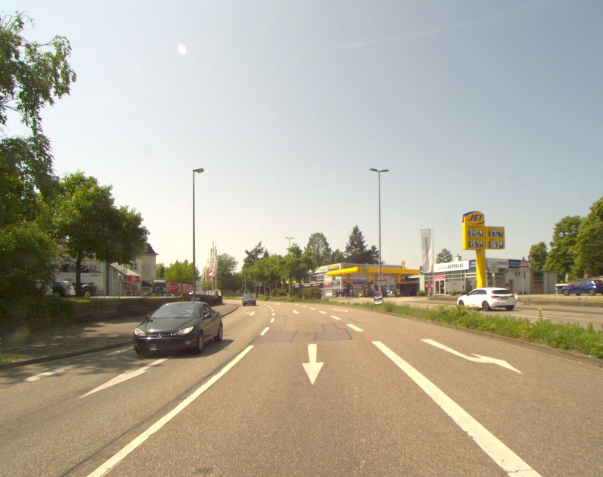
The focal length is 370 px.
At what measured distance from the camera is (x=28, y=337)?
14.8 metres

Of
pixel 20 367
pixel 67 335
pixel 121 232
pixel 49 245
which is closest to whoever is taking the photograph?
pixel 20 367

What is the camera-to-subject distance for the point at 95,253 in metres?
27.6

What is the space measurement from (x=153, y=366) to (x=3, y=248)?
9125 mm

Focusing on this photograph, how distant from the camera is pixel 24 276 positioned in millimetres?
16174

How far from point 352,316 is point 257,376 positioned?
15.7m

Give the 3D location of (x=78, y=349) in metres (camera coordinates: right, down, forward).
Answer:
(-6.75, 3.45, 11.56)

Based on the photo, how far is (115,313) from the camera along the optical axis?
22.5 meters

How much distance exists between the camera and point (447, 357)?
8.34 metres

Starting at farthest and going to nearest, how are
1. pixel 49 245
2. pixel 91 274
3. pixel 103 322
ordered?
1. pixel 91 274
2. pixel 103 322
3. pixel 49 245

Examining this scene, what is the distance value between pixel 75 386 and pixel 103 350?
4.29 metres

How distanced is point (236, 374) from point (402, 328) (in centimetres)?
937

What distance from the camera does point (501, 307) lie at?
66.1ft

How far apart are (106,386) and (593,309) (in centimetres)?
2420

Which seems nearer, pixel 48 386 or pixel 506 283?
pixel 48 386

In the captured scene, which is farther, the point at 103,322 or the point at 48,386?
the point at 103,322

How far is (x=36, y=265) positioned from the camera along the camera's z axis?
54.7ft

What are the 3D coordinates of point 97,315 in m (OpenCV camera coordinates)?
(-10.87, 4.21, 20.58)

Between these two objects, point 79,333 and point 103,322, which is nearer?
point 79,333

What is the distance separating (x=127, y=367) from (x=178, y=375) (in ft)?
6.57

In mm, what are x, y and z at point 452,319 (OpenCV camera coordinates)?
(5853, 3131, 13639)

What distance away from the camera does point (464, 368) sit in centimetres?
722

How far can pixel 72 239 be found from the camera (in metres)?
22.5
